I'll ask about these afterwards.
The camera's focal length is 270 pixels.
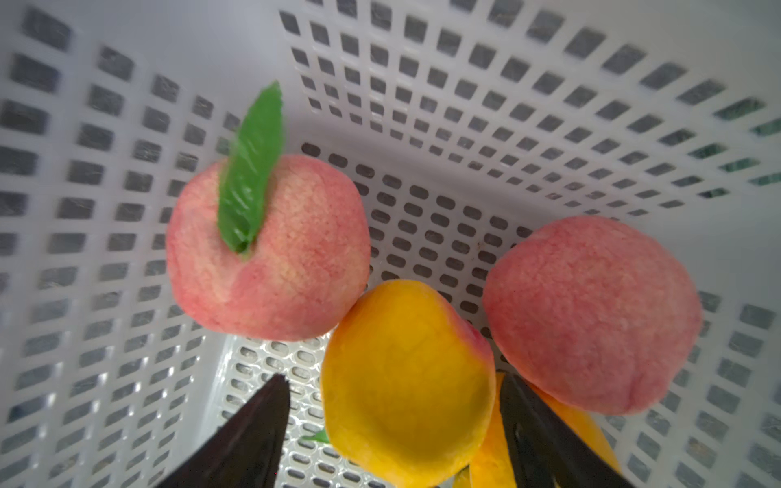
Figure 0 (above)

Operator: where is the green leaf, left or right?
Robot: left
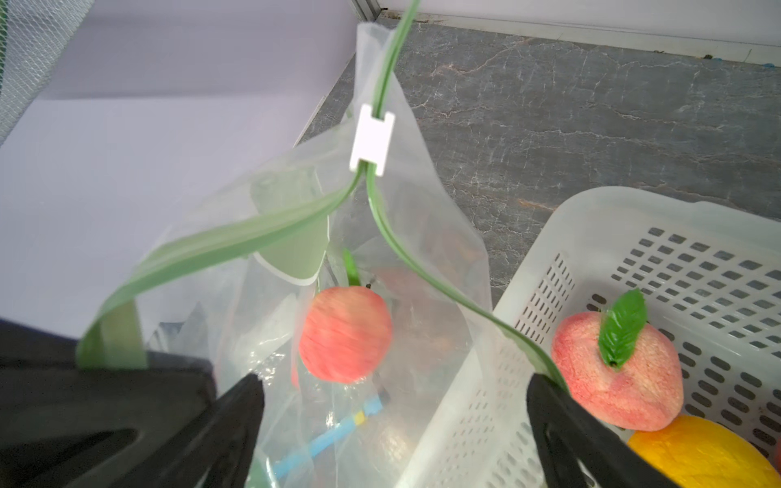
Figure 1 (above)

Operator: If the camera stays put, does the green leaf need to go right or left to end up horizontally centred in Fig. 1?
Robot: left
